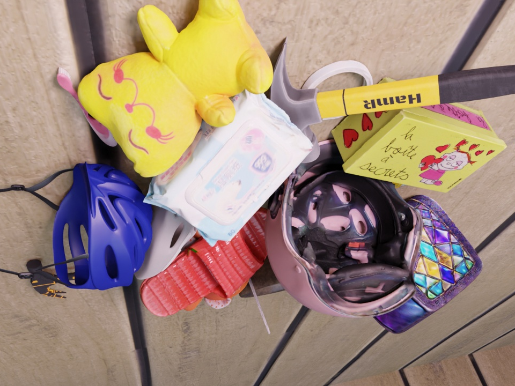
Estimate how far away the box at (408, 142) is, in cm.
70.1
